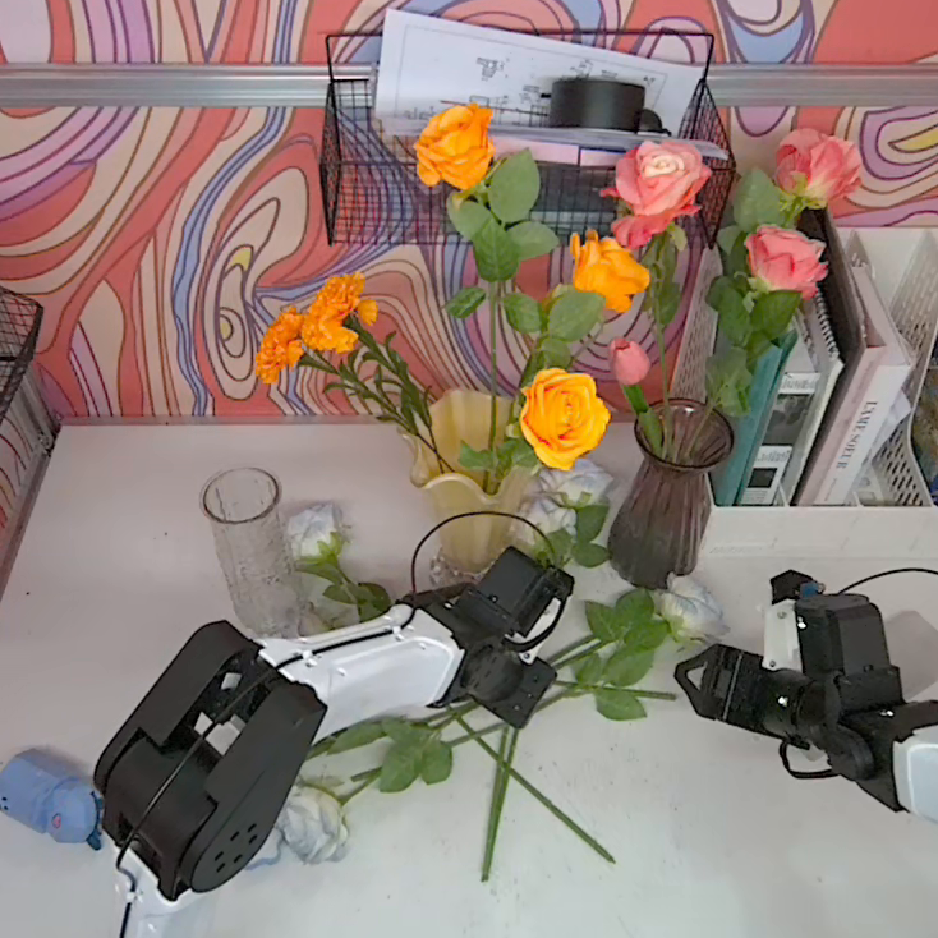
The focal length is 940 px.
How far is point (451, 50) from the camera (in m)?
0.859
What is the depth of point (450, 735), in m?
0.945
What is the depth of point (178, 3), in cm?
87.8
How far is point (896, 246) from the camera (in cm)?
105.2
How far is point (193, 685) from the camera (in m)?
0.538
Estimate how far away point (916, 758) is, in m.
0.623
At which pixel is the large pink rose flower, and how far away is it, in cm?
(657, 185), 75.9 cm
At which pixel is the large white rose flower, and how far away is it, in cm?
(619, 633), 100.3 cm
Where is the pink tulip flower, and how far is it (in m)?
(631, 363), 0.852 m
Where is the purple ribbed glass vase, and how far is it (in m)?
(663, 519), 0.973 m
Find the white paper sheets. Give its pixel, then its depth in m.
(422, 63), 0.867 m
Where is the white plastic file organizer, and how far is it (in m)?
(882, 437), 0.974 m
